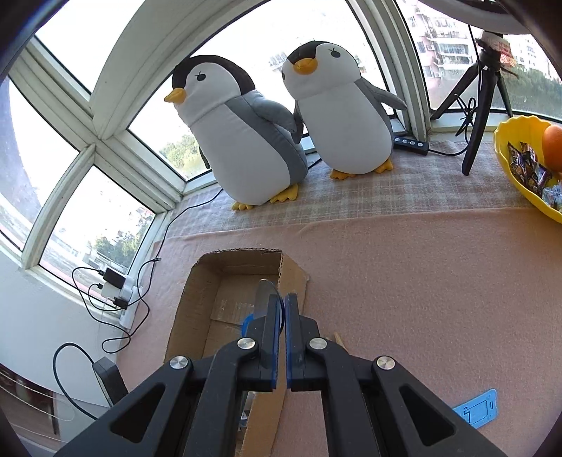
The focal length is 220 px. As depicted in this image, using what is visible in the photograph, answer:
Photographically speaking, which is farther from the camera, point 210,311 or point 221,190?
point 221,190

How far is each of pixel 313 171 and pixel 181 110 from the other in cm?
25.6

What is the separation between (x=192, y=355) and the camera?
283 millimetres

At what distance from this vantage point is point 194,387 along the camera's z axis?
2.40 inches

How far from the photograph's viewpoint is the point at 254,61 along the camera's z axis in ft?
0.90

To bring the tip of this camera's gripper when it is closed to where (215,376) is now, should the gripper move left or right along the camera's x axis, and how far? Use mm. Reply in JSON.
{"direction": "left", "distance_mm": 23}

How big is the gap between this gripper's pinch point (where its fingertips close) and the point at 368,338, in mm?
129

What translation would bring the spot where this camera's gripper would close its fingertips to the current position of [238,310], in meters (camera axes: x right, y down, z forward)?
(-0.064, 0.058, 0.170)

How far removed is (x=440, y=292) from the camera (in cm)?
17.9

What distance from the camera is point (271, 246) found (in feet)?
1.11

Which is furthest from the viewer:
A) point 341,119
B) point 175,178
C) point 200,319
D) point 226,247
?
point 175,178

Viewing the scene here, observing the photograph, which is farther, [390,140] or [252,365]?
[390,140]

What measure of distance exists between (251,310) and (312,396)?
0.14 m

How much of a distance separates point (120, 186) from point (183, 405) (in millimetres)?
738

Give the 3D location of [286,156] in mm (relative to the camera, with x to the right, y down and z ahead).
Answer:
(6, -140, 328)

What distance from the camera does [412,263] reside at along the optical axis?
8.34 inches

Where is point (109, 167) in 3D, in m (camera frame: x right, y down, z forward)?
(-0.534, -0.240, 0.483)

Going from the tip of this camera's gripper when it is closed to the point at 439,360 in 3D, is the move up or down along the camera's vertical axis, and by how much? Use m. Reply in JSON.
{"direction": "down", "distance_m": 0.076}

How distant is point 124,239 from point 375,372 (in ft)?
2.43

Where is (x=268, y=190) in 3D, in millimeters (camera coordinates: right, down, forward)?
(-24, -94, 371)

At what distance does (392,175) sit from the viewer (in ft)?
0.94

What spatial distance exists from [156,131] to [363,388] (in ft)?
2.19

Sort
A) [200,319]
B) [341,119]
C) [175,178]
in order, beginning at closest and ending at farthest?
[341,119] < [200,319] < [175,178]

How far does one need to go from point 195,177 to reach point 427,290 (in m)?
0.67

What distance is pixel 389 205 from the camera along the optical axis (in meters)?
0.27

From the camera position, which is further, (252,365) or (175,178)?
(175,178)

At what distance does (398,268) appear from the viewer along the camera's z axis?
21.9cm
